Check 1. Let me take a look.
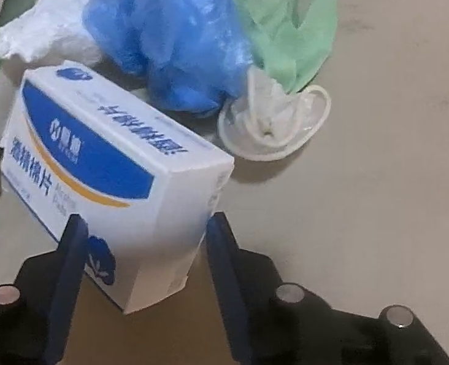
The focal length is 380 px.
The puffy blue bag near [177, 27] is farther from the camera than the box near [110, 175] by 2.6 centimetres.
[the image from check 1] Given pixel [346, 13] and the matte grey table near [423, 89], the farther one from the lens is pixel [346, 13].
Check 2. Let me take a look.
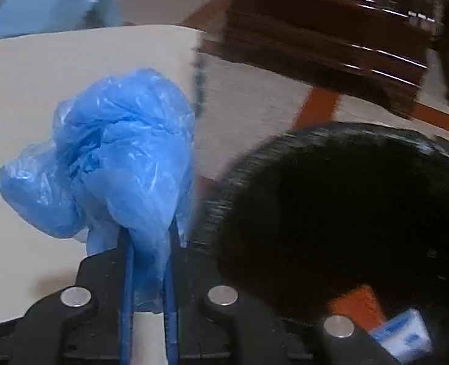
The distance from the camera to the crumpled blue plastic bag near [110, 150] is 11.8 centimetres.
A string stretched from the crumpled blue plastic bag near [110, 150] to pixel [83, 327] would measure 6.2 centimetres.
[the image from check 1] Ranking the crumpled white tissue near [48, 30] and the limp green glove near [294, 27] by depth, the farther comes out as the limp green glove.
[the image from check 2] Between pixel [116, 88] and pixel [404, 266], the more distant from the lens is pixel [404, 266].
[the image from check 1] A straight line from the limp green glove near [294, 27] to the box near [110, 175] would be 13.5 centimetres long.
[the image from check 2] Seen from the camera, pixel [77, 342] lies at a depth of 6.9 centimetres.
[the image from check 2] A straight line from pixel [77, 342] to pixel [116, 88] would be 9.0 centimetres long.
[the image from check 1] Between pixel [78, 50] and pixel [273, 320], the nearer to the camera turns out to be pixel [273, 320].
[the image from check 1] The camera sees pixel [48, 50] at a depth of 16.5 centimetres.
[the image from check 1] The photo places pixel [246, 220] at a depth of 15.7 centimetres.
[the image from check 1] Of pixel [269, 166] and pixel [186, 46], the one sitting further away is pixel [269, 166].
